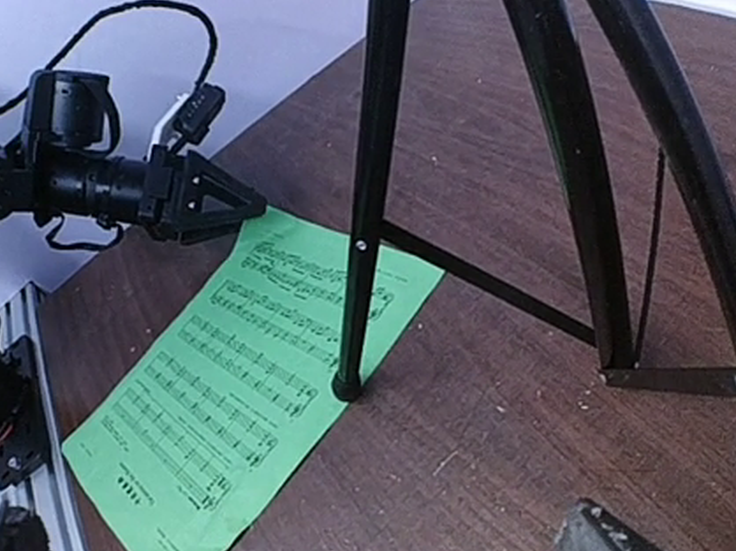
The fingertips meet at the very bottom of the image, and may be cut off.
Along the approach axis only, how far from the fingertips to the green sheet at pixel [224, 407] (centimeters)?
27.1cm

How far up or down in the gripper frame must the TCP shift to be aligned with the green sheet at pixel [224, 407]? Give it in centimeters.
down: 20.1cm

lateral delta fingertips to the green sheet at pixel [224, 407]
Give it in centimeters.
left: 5.1cm

